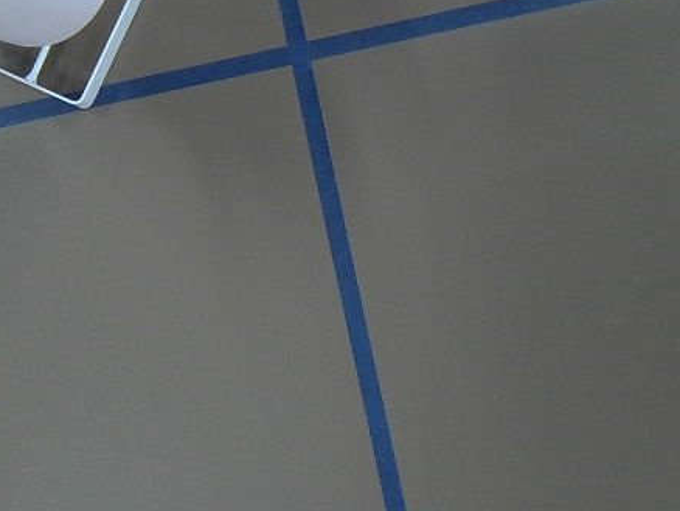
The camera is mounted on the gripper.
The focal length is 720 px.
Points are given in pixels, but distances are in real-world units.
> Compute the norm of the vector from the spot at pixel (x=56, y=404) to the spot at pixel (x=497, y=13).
The estimated distance from the spot at pixel (x=497, y=13) to the spot at pixel (x=56, y=404) is 30.1cm.
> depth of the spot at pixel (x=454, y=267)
Measured from the camera, the spot at pixel (x=454, y=267) is 37.1cm away.
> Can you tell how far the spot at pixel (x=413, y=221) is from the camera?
The depth of the spot at pixel (x=413, y=221) is 36.9cm.
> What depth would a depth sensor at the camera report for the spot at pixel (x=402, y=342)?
Looking through the camera, the spot at pixel (x=402, y=342) is about 37.2cm away.
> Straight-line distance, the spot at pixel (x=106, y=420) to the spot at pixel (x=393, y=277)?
The segment joining the spot at pixel (x=106, y=420) and the spot at pixel (x=393, y=277) has a length of 16.5cm.
